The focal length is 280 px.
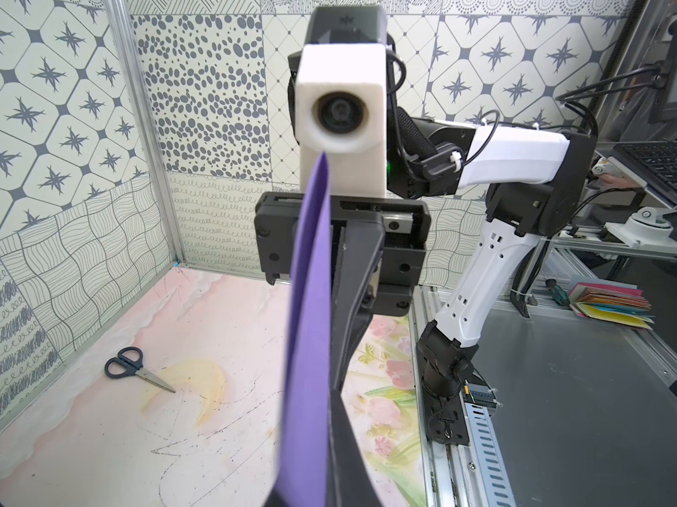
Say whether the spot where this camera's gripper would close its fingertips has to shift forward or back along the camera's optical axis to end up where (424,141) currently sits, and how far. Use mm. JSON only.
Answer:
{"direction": "forward", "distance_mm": 138}

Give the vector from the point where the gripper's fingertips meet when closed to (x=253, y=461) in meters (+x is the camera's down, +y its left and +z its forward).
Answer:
(0.268, 0.134, 0.366)

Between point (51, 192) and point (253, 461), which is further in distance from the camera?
point (51, 192)

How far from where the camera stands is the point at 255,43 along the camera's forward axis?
1.990 feet

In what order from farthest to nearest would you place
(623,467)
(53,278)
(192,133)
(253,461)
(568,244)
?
(568,244) → (192,133) → (53,278) → (623,467) → (253,461)

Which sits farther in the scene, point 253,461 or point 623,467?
point 623,467

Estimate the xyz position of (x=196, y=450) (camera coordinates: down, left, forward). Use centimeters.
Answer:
(30.6, 23.8, 46.6)

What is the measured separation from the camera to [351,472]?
6.4 cm

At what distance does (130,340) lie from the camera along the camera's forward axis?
628mm

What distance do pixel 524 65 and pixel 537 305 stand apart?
55.9cm

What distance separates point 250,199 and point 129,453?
1.901ft

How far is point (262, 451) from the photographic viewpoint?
474 millimetres

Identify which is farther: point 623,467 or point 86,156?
point 86,156

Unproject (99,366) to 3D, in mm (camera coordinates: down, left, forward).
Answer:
(222, 504, 569)

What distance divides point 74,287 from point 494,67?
0.986 m

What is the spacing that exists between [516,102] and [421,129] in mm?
496

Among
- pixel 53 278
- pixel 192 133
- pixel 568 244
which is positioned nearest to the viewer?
pixel 53 278

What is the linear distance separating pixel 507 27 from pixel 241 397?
832mm

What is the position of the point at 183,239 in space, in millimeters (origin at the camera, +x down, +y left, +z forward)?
(-44, 516, 907)

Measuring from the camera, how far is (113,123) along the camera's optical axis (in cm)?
64.2

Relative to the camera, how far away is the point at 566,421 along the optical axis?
55.7cm

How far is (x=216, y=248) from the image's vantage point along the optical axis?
90.4 centimetres

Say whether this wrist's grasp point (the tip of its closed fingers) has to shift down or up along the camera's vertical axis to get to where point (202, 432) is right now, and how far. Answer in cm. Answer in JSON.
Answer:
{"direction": "down", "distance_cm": 24.4}

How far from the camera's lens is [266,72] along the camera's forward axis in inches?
24.88

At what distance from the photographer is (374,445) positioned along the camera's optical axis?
1.640 feet

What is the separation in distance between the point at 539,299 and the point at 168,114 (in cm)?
111.6

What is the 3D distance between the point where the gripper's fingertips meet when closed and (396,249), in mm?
97
